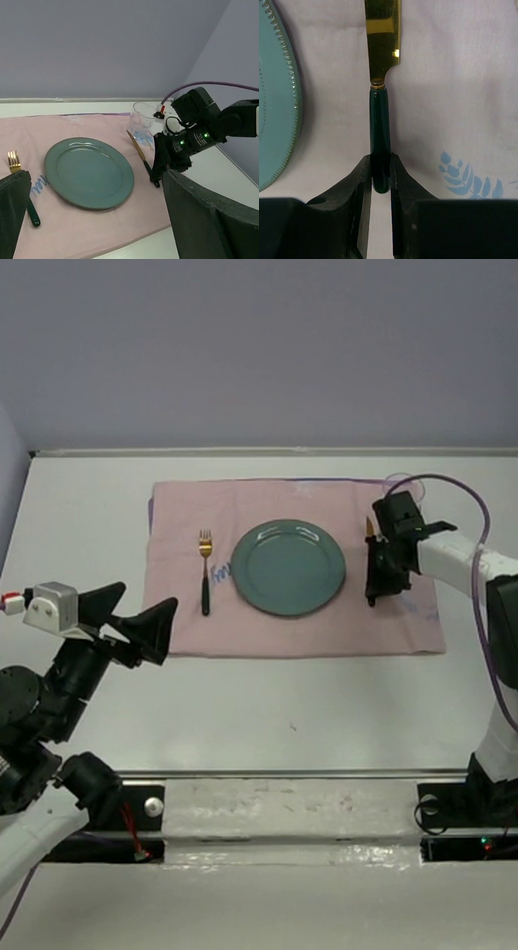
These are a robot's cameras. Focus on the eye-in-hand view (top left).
forward distance from the jaw tips along the gripper's pointing direction to the plate at (89, 172) ... 240 millimeters
L/R offset from the fingertips to the plate at (89, 172) ... left 33 millimeters
